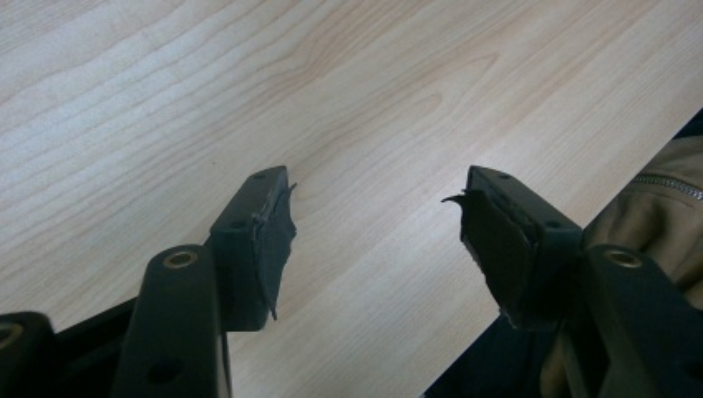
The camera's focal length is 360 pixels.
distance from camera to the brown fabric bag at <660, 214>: 25.7cm
